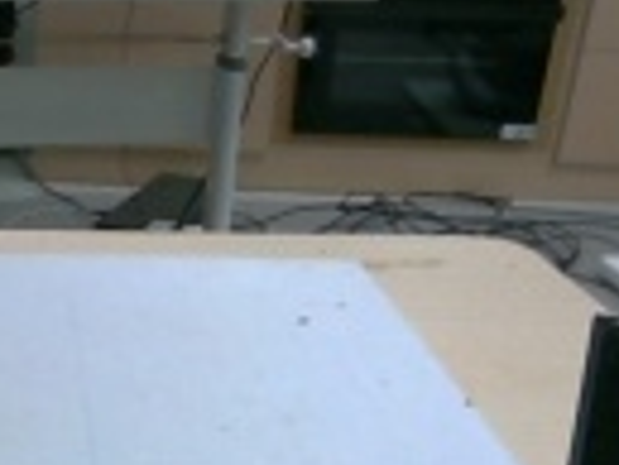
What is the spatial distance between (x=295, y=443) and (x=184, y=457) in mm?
38

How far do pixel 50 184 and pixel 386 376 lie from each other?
2.190 m

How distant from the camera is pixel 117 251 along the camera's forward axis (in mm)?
515

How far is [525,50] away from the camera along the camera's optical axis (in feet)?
9.366

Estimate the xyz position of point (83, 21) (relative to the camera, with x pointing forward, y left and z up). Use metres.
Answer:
(2.480, 0.534, 0.502)

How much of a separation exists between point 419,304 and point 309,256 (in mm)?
74

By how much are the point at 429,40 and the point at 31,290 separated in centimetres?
247.1

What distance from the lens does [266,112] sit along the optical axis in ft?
9.073

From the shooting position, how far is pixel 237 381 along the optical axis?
372 millimetres

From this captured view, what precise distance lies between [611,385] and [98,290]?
0.348m

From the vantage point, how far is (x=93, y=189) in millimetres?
2500

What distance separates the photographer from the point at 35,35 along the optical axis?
2.474 meters

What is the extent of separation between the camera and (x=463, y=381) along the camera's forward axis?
407mm

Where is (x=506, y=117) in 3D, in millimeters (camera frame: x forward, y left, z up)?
(2910, -472, 284)

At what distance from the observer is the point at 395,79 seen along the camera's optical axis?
9.291 feet

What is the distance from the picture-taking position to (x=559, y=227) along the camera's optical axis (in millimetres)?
2792

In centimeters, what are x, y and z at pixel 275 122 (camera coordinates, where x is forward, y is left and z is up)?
(278.0, 9.8, 27.9)
